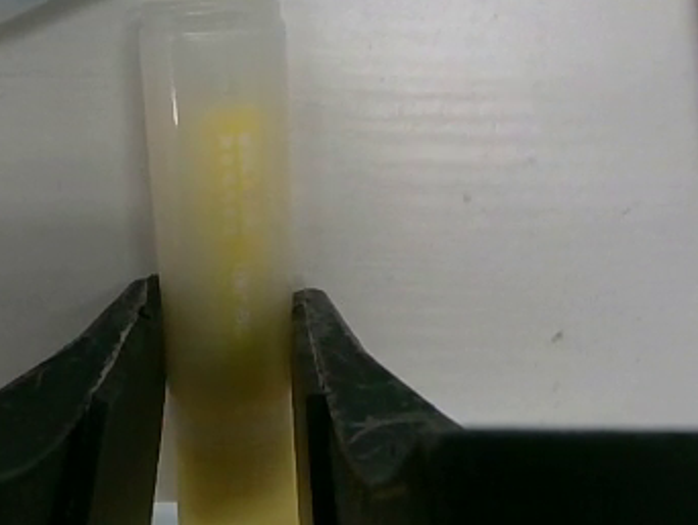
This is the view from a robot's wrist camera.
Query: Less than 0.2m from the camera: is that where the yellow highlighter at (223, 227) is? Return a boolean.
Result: true
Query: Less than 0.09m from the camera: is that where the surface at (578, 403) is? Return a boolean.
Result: false
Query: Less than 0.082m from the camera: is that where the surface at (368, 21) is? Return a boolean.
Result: false
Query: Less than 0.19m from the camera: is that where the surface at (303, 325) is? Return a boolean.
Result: true
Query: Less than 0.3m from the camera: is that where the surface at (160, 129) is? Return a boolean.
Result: true
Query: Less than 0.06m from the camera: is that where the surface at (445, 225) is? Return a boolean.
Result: false
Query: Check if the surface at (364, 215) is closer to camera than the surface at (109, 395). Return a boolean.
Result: false
